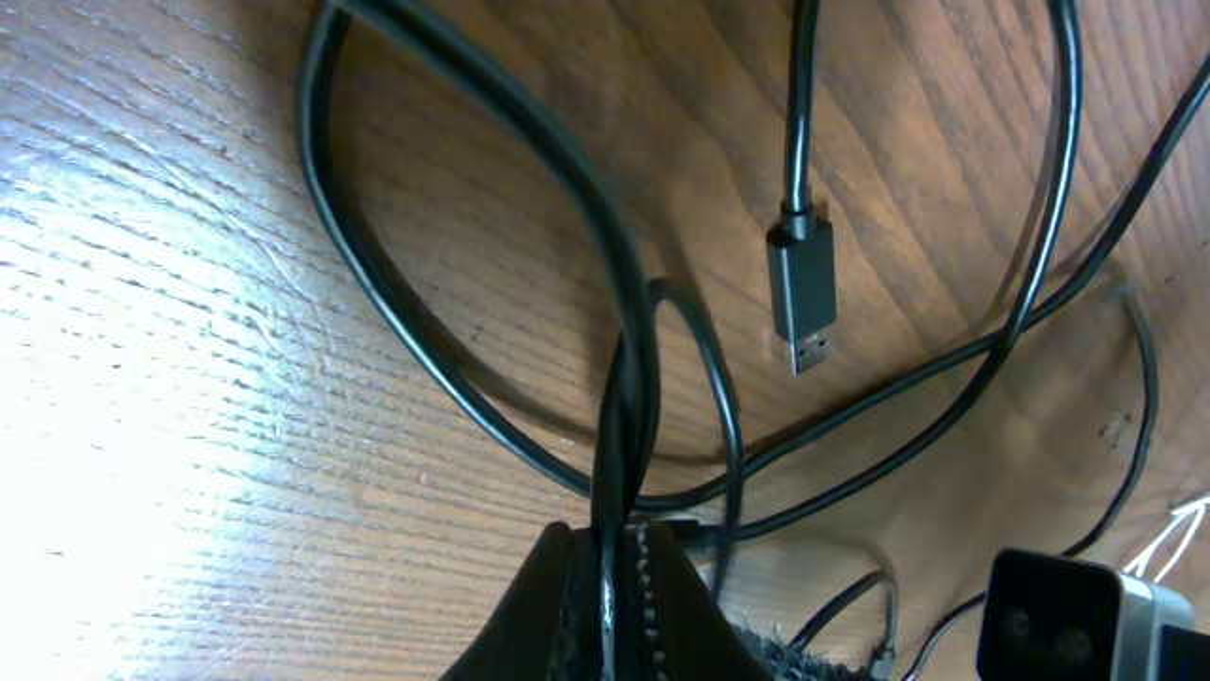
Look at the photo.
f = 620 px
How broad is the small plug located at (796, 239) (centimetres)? 1.6
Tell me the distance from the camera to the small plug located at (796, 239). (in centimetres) 13.6
